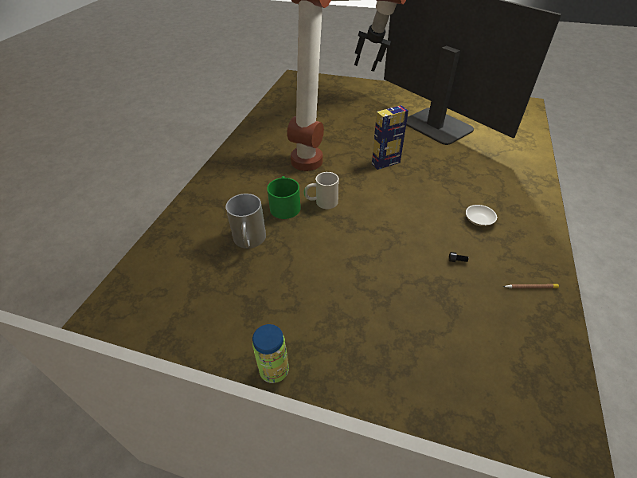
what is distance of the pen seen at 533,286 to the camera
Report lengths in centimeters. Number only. 94.0
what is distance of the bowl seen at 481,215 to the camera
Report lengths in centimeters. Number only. 112.4
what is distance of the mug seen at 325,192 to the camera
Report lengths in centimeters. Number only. 111.7
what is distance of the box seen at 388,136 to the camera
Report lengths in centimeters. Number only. 121.9
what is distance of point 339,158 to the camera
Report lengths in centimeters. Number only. 134.3
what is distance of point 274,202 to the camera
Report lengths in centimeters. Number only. 109.9
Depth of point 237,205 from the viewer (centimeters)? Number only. 105.1
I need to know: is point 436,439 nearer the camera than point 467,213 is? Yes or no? Yes.
